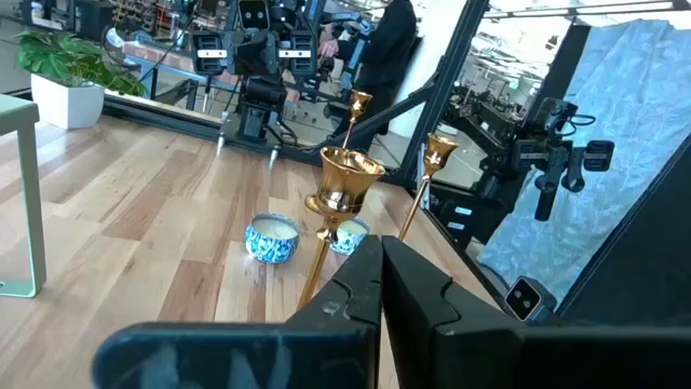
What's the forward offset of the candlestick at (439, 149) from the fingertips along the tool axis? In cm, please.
Approx. 23.2 cm.

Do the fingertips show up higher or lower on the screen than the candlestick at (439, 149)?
Lower.

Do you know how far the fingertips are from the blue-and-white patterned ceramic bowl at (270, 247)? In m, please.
Approx. 0.295 m.

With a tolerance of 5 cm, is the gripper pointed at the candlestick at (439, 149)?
No.

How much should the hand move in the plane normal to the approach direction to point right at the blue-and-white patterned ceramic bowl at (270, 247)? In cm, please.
Left 9.6 cm, down 12.8 cm.

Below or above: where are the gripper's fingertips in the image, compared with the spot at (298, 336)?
Above.

